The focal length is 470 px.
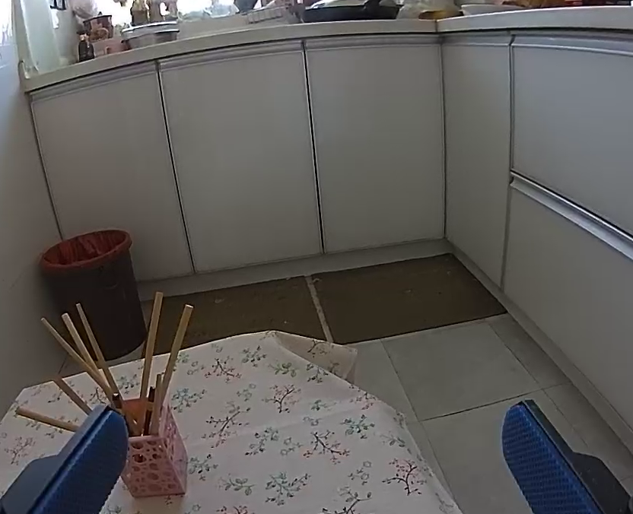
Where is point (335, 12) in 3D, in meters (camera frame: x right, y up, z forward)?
(0.057, 0.754, 1.308)

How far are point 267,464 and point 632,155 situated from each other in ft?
2.301

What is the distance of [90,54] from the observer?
4.897ft

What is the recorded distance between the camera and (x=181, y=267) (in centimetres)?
141.2

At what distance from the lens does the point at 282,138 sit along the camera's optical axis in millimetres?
1297

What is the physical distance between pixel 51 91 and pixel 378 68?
93.4 cm

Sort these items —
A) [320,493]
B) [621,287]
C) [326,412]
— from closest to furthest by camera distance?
[320,493] < [326,412] < [621,287]

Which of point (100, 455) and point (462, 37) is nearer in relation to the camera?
point (100, 455)

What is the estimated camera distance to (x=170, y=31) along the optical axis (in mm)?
1481

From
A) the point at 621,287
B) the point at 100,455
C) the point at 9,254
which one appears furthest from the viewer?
the point at 9,254

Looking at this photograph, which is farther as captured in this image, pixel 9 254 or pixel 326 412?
pixel 9 254

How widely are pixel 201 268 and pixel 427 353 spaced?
0.730 metres

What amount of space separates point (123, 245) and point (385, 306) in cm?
73.2

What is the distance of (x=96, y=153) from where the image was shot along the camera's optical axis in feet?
3.997

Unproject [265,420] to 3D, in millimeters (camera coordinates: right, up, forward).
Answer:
(-68, -215, 593)

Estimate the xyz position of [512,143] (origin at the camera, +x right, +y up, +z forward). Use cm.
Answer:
(44.6, 26.4, 98.8)

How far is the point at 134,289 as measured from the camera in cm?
121.4

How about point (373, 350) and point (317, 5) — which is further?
point (317, 5)

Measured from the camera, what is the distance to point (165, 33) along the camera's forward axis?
1.478m

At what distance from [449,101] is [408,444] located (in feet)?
3.434

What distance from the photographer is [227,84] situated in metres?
1.208

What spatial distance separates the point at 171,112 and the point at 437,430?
104.0 cm

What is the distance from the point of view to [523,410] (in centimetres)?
10.1
